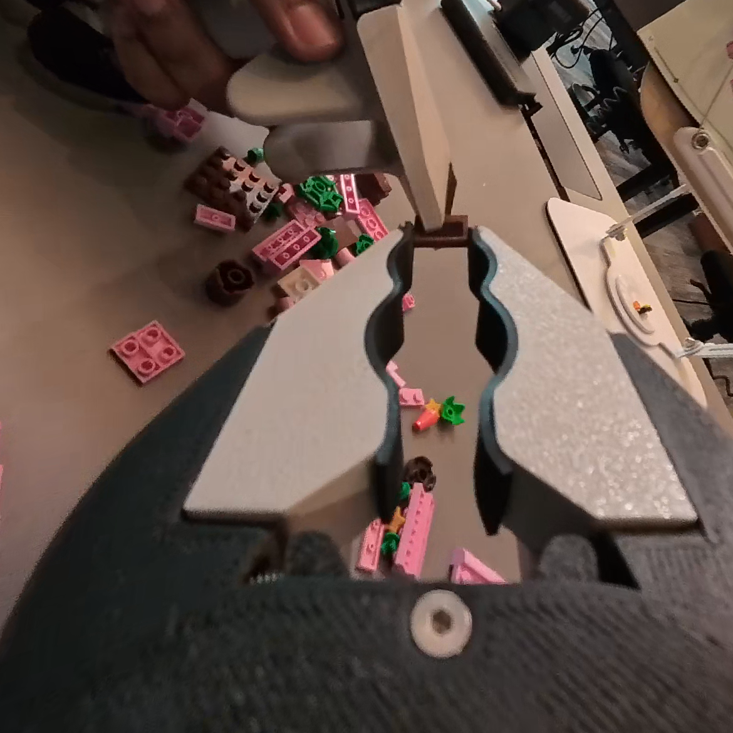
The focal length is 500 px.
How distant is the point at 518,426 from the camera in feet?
0.25

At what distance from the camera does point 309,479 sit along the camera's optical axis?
0.07 metres

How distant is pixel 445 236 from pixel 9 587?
0.14 meters

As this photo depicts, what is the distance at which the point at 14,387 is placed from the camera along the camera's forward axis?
16.7 cm

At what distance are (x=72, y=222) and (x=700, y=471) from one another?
20.4cm

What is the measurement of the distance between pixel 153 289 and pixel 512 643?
0.18 meters

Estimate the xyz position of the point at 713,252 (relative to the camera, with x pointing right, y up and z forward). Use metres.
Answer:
(1.390, 0.448, 1.776)

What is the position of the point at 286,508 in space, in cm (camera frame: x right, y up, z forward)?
(-0.9, -1.7, 7.1)

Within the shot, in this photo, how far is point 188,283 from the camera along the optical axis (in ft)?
0.68

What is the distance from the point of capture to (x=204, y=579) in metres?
0.07

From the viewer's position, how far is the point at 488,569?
0.23 m

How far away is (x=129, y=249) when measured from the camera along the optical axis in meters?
0.20

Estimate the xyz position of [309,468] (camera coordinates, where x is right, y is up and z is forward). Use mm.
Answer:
(-7, -13, 75)

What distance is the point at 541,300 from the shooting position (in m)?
0.10

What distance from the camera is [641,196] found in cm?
296.8
